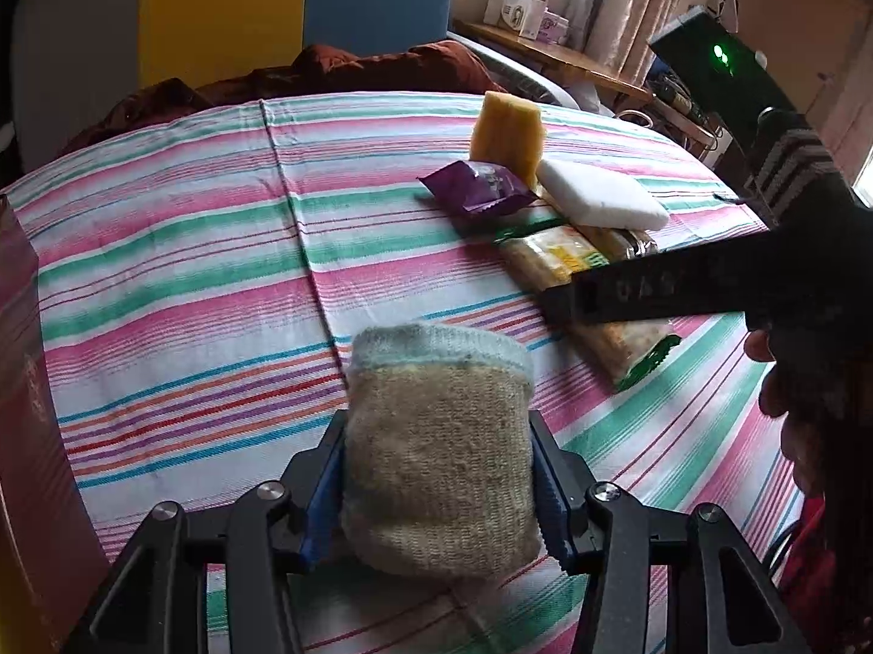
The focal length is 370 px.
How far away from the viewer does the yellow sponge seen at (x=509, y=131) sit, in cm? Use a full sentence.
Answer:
The yellow sponge seen at (x=509, y=131) appears at a camera distance of 22.4 centimeters.
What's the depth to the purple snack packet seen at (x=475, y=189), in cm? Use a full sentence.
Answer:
The estimated depth of the purple snack packet seen at (x=475, y=189) from the camera is 20.3 centimeters.
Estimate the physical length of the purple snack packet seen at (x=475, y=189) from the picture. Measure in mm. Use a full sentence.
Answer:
The span of the purple snack packet seen at (x=475, y=189) along its longest direction is 67 millimeters.
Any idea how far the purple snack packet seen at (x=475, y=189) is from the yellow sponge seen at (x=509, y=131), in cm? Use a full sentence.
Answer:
The distance from the purple snack packet seen at (x=475, y=189) to the yellow sponge seen at (x=509, y=131) is 6.3 centimeters.
